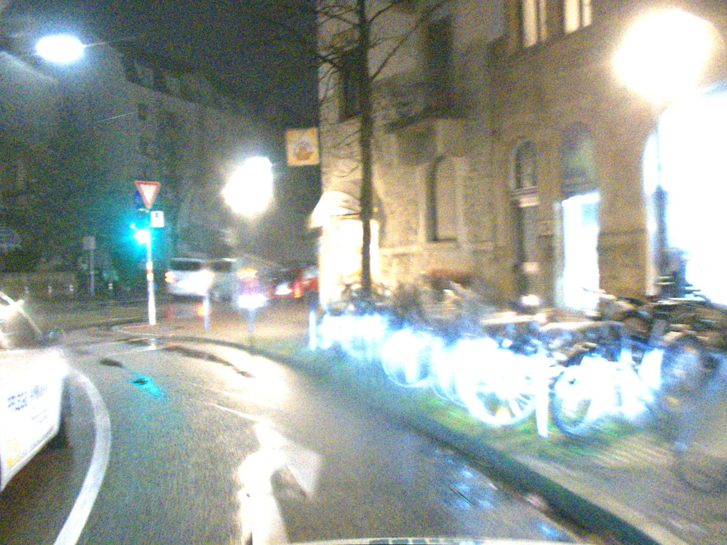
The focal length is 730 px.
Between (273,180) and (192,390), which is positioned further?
(273,180)

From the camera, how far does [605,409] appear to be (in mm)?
6150

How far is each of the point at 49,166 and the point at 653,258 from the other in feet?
143

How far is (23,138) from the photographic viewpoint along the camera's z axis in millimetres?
49097

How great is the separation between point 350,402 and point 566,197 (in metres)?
7.43

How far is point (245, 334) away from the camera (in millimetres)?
16636

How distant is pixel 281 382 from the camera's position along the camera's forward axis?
10.1m

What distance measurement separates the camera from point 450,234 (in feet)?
57.0

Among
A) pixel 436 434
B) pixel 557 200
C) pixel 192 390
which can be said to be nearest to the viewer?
pixel 436 434

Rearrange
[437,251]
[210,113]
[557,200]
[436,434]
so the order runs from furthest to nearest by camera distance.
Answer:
1. [210,113]
2. [437,251]
3. [557,200]
4. [436,434]

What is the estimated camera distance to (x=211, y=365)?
11773 mm

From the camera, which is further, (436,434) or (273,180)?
(273,180)

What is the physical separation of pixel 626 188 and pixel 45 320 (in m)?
9.81

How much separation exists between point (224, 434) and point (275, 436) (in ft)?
1.55

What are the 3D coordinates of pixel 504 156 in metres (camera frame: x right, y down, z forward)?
(2.99, -2.35, 15.47)

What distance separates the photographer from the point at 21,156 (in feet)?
161

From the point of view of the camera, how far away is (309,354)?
12024 mm

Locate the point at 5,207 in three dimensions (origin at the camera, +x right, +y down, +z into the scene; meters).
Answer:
(-22.95, -3.99, 47.87)

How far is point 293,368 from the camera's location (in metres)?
11.6

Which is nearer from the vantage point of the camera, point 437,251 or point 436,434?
point 436,434

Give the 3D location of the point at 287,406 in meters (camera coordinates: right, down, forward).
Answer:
(-0.84, 1.41, 8.15)

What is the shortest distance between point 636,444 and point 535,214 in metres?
9.92

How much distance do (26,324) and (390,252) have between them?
14.0m
